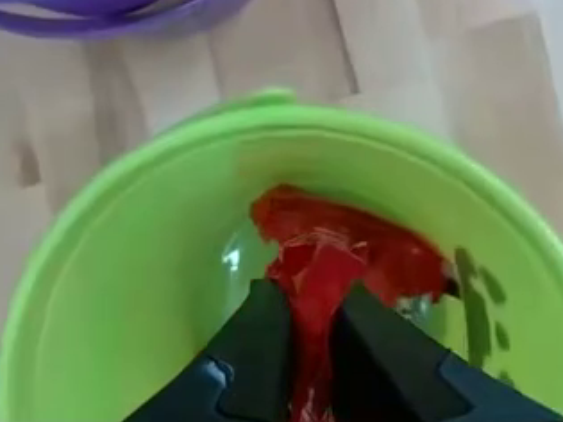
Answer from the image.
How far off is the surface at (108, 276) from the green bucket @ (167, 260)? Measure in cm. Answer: 3.5 cm.
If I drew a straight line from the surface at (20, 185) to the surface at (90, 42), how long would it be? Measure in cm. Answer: 7.1 cm.
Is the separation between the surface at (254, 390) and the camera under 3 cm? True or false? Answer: False.
